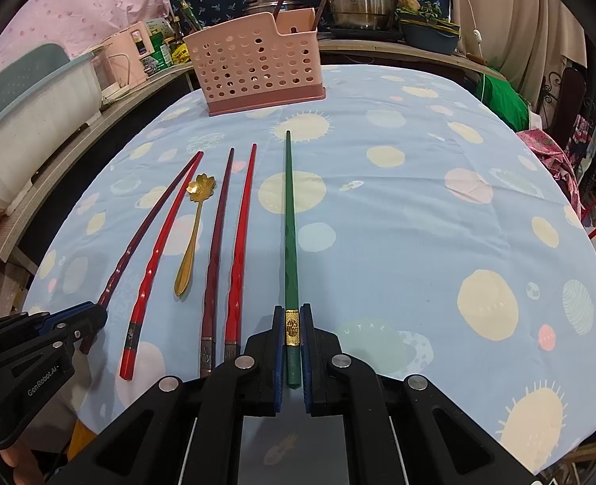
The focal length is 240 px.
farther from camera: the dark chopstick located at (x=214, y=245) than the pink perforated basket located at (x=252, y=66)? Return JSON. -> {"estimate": false}
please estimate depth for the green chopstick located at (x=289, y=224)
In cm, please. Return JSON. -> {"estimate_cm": 16.8}
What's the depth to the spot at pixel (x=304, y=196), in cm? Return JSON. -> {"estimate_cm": 18.7}
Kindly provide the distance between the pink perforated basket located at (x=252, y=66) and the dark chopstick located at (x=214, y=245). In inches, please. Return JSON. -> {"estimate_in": 10.7}
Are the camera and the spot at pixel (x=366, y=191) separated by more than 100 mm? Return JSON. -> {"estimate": true}
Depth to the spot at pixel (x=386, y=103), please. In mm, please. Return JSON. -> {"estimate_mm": 283}
